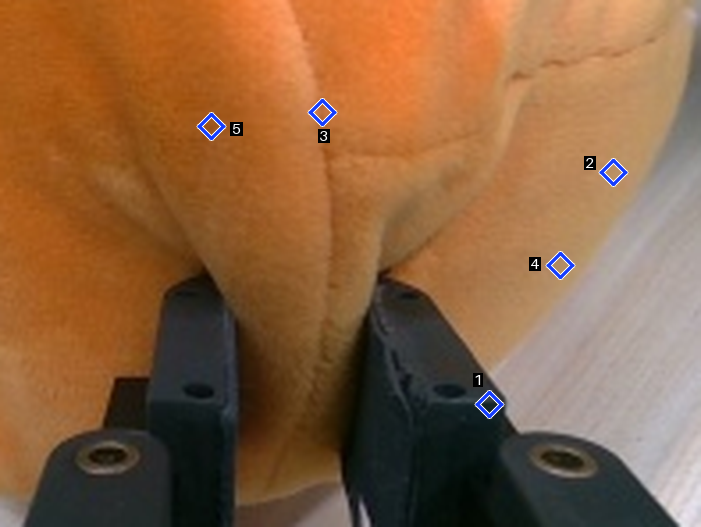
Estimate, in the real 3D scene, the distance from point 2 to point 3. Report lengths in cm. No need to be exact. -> My estimate is 6 cm.
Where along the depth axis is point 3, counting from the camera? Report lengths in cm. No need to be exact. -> Point 3 sits about 9 cm away.
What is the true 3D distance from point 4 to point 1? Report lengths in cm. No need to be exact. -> Looks like 5 cm.
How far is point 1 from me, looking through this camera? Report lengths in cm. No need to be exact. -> 8 cm, roughly.
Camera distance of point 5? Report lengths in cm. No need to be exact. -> The camera is 8 cm from point 5.
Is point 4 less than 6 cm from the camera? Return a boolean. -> false
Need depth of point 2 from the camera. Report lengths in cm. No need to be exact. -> 13 cm or so.
